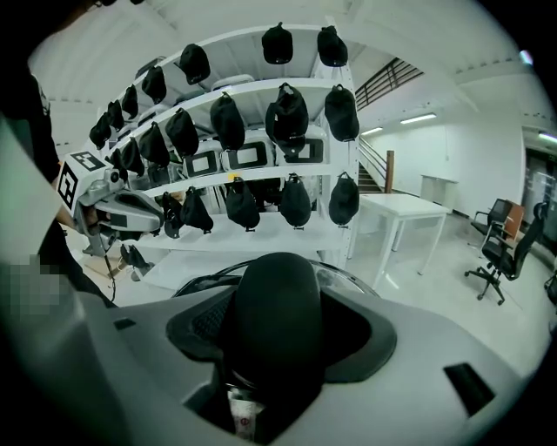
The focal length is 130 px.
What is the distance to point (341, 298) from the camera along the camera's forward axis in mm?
75

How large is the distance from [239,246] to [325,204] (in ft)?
2.650

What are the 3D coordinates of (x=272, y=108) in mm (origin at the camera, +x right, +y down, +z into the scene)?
(-17, -462, 429)

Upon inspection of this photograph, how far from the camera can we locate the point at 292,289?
92 millimetres

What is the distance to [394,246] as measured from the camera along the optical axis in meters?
1.425

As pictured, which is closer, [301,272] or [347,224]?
[301,272]

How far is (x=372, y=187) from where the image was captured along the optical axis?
10.887 feet

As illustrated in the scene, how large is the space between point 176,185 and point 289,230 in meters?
0.754

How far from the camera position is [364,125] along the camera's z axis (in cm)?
344.3

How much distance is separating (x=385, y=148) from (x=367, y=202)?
451.8cm

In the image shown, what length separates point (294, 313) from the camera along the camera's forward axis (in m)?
0.075

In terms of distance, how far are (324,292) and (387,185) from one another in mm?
4282

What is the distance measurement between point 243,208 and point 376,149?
5730 millimetres

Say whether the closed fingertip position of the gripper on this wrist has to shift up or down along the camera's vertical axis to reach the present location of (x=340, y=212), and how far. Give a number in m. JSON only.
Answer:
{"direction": "up", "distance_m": 0.103}

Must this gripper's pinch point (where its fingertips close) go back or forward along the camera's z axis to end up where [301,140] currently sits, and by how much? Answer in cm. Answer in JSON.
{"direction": "forward", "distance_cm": 41.1}

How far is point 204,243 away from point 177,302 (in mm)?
833

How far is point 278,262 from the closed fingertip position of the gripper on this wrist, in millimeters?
21

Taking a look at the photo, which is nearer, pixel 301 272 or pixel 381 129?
pixel 301 272

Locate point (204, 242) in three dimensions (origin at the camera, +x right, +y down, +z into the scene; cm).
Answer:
(-47.2, 12.9, 79.0)

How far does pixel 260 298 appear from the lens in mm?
89

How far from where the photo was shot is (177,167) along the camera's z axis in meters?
0.763

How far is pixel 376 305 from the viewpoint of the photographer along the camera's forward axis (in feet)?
0.195

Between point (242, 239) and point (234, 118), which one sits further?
point (242, 239)

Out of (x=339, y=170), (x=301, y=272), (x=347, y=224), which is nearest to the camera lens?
(x=301, y=272)

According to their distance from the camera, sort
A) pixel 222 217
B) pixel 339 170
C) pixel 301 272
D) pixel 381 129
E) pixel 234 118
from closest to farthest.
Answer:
pixel 301 272, pixel 234 118, pixel 339 170, pixel 222 217, pixel 381 129

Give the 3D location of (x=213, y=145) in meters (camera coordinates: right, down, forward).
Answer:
(-0.405, -0.497, 0.717)

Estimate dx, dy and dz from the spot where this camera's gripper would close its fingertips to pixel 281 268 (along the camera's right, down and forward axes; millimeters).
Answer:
(11, -14, 1)
